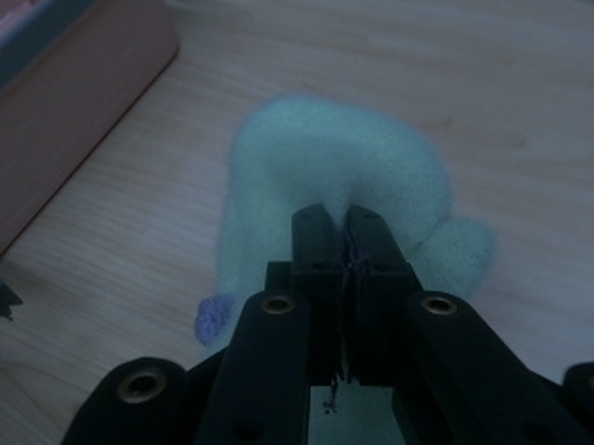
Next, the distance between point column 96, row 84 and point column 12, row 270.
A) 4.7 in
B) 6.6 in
A
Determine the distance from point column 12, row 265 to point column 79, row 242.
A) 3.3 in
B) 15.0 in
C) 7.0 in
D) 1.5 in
D
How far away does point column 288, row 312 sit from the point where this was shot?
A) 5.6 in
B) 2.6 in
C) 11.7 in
B
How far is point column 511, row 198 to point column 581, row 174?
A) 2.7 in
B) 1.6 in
B
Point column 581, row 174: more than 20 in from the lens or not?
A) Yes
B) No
B
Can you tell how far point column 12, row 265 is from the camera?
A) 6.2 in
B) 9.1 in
B
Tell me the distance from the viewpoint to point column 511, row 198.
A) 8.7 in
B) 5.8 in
A
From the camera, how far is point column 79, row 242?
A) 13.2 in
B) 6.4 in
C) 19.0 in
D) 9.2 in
D
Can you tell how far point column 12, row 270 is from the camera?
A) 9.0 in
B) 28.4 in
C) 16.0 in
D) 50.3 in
A
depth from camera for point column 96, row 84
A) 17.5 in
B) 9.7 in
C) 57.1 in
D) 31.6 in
B
